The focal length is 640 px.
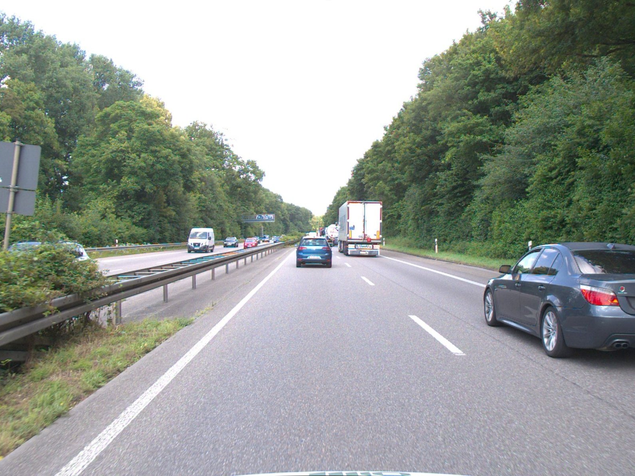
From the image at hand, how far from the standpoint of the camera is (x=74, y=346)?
869 cm

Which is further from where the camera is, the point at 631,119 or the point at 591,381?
the point at 631,119

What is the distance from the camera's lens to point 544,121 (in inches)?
1248

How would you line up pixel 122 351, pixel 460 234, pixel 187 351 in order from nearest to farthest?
pixel 122 351
pixel 187 351
pixel 460 234

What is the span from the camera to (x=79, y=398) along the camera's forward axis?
5912 mm

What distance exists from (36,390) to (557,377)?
17.6ft

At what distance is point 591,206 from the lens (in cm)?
2605

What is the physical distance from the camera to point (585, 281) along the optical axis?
761cm

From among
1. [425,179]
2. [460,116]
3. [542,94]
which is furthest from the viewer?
[425,179]

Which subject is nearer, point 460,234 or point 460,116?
point 460,116

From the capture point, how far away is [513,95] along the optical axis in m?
47.0

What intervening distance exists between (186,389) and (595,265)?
196 inches

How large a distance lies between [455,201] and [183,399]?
4595 cm

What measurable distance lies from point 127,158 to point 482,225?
4169cm

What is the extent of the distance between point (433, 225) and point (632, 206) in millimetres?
35196

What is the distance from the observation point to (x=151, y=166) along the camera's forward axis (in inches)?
2777

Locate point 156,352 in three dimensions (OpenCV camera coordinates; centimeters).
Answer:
(-209, 141, 838)

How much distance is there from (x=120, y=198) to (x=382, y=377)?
68445mm

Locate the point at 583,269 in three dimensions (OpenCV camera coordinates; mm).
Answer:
(3475, 387, 8333)

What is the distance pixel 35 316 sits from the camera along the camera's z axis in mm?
7381

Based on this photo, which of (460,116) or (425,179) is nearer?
(460,116)

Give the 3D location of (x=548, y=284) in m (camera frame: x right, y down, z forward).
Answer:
(3.16, 0.60, 8.73)

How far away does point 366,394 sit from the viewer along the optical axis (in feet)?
20.5
